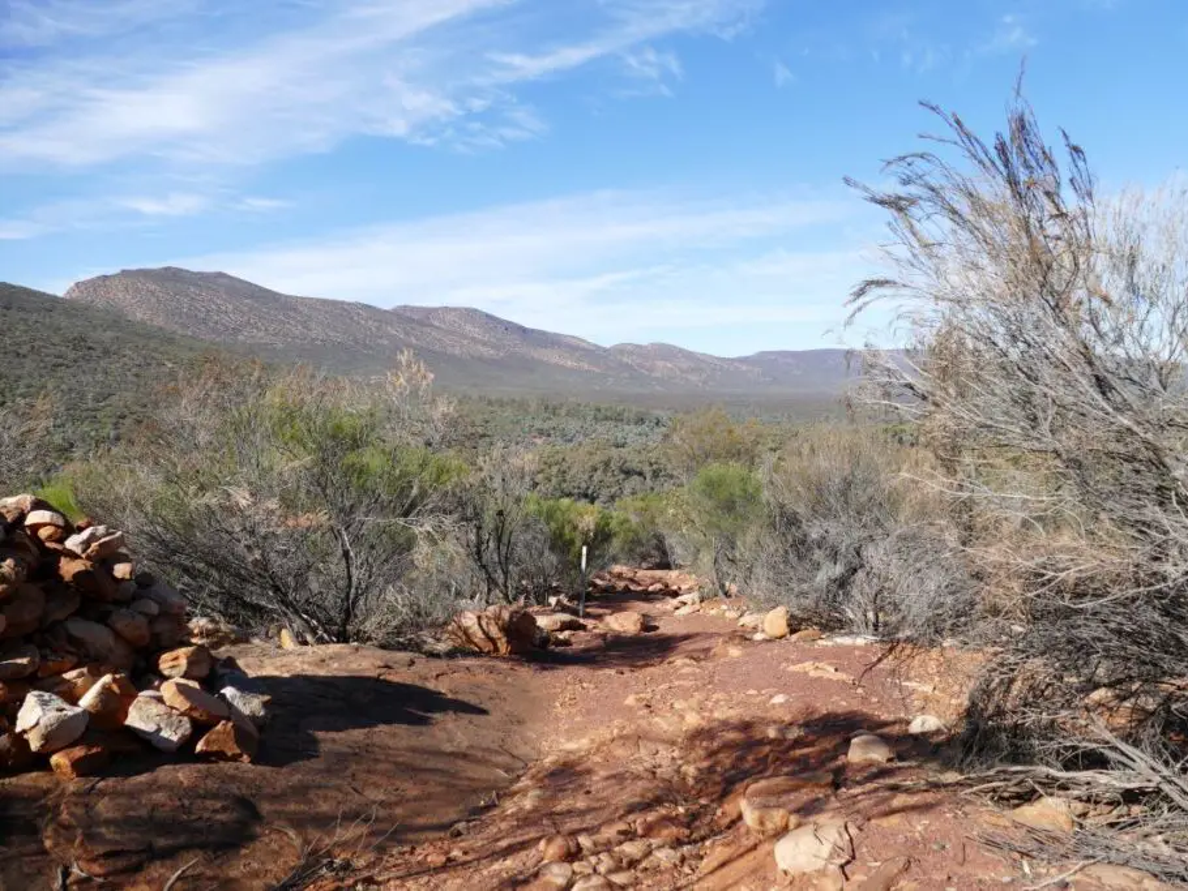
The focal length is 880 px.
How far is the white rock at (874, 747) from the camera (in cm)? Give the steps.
Opposite edges: (846, 753), (894, 754)
Real span ≈ 32.4 cm
Span in the image = sqrt((894 - 846)^2 + (754 - 753)^2) = 48 px
Depth = focal length * real span / span in the image = 880 * 32.4 / 48 = 594.0 cm
